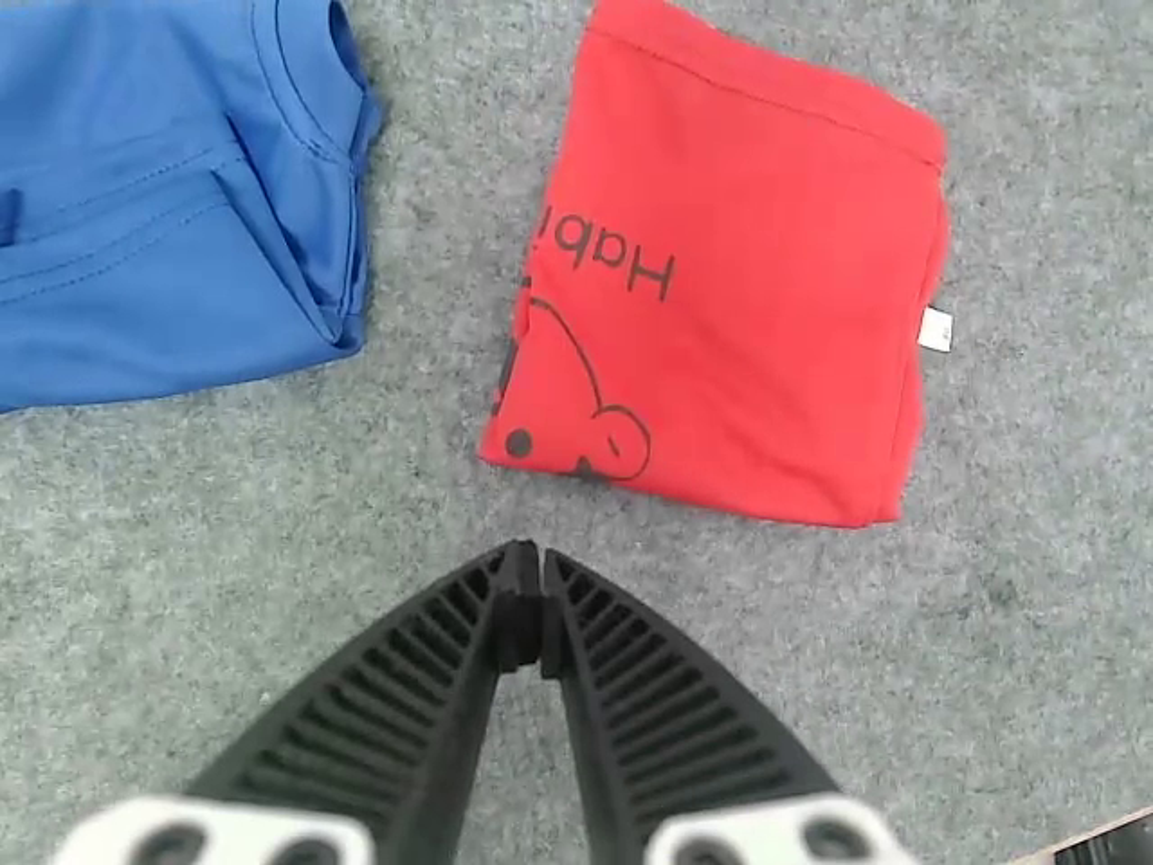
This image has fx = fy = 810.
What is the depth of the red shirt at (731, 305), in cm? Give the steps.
Real size ≈ 16.2 cm
Edges: (684, 500), (793, 59)
Size in the image = √((793 − 684)² + (500 − 59)²) = 454 px
Distance from the camera = focal length × real size / size in the image = 810 × 16.2 / 454 = 28.9 cm
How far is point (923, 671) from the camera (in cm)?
31.9
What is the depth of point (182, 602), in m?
0.26
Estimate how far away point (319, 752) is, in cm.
8.6
